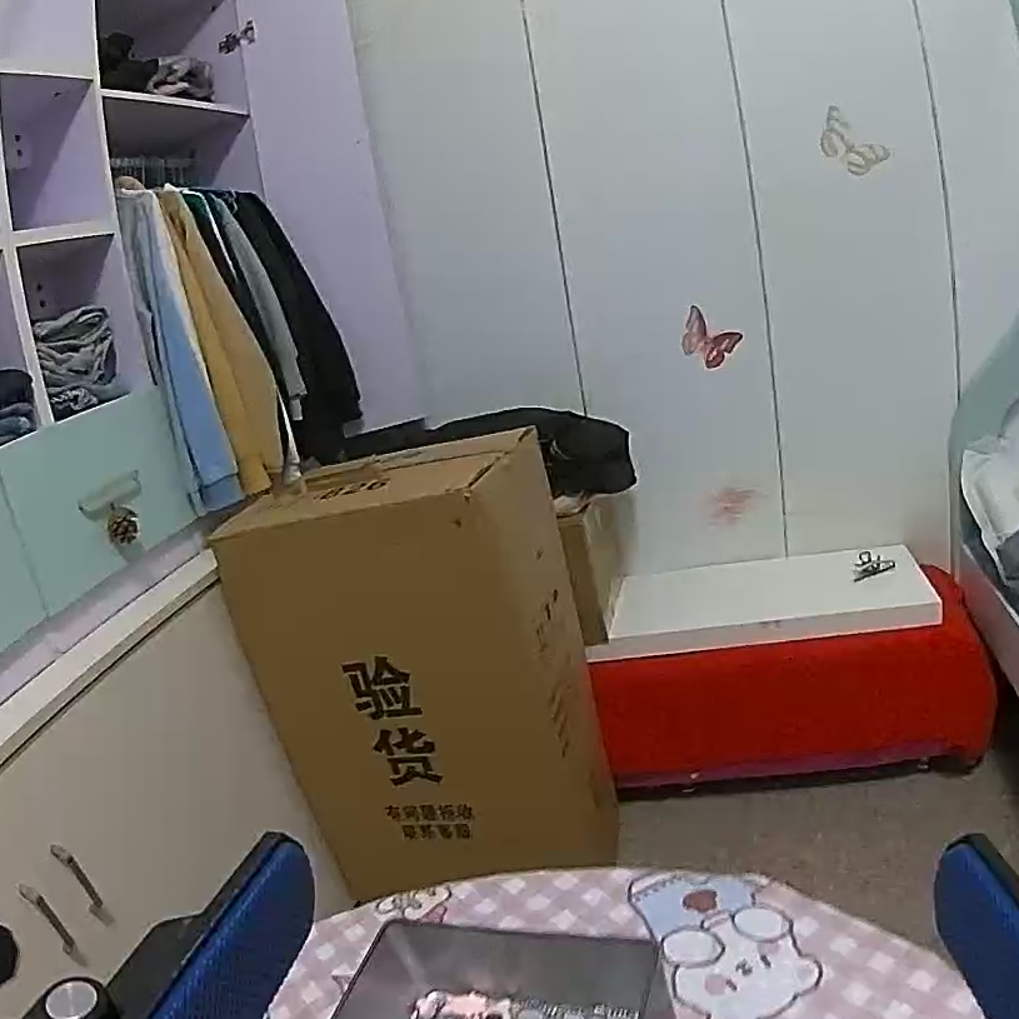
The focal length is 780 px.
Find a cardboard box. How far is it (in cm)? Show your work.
Location: (592, 540)
Endpoints: (585, 496), (607, 642)
Apparent span = sqrt((607 - 585)**2 + (642 - 496)**2) = 148 px
Real span ~ 27.4 cm
Distance from the camera = focal length * real span / apparent span = 780 * 27.4 / 148 = 144.4 cm
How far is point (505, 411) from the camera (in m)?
1.45
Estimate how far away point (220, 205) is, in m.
1.12
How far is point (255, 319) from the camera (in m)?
1.18
